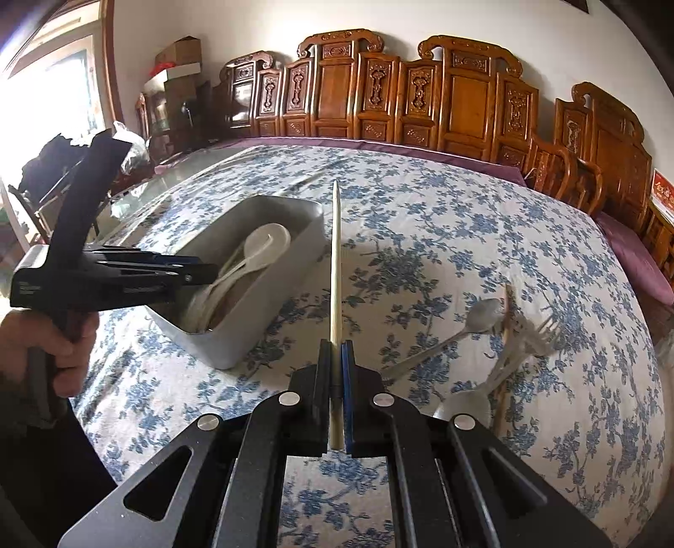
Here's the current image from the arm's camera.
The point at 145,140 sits 1.289 meters from the camera.
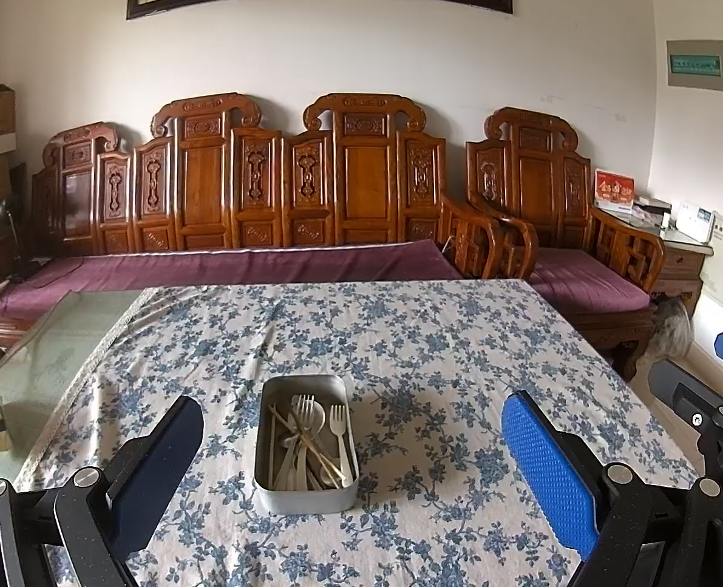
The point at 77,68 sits 1.194 meters from the camera.
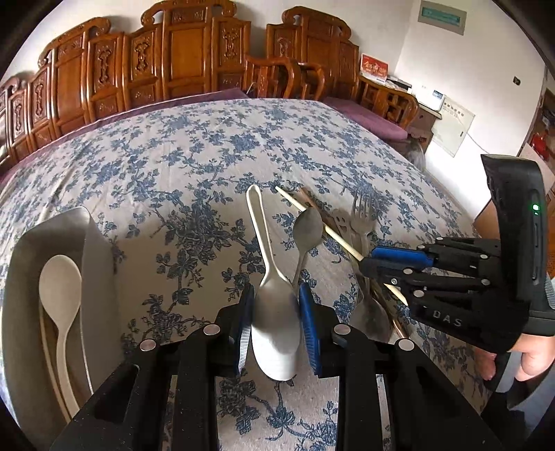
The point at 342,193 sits 0.270 meters from the camera.
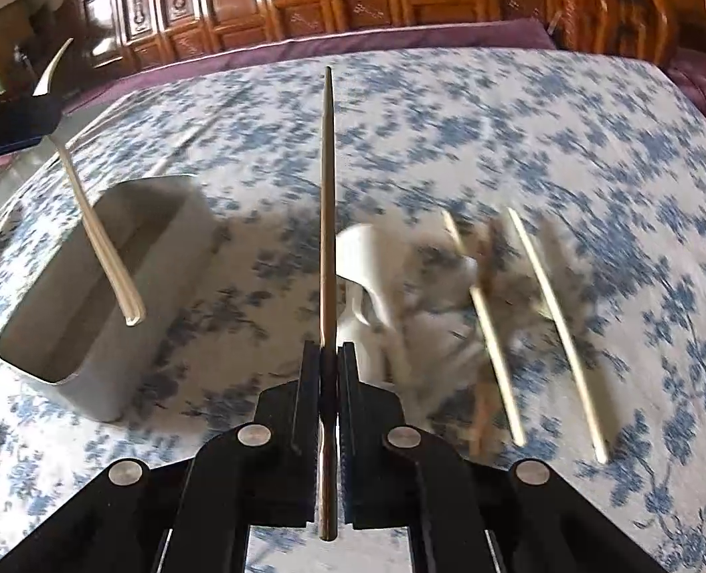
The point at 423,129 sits 0.409 meters from the camera.
